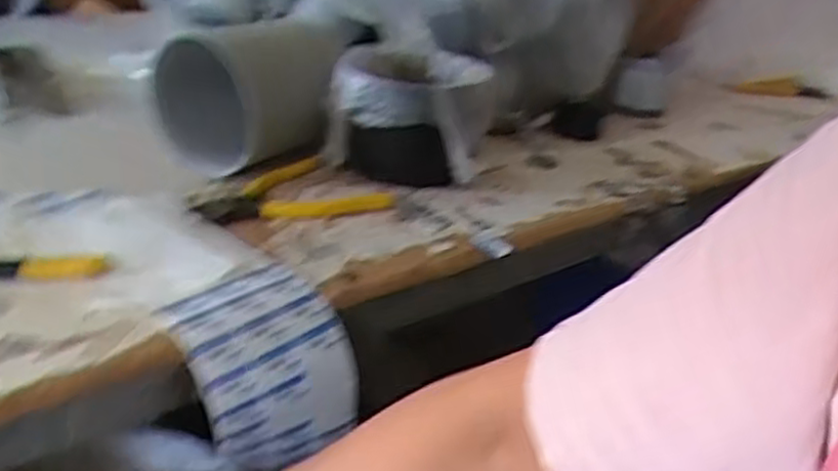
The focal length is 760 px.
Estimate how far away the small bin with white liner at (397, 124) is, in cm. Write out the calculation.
Endpoints: (321, 152), (468, 152)
True span ≈ 15.0 cm
Span in the image = 468 - 321 = 147 px
Depth = focal length · true span / span in the image = 760 · 15.0 / 147 = 77.6 cm
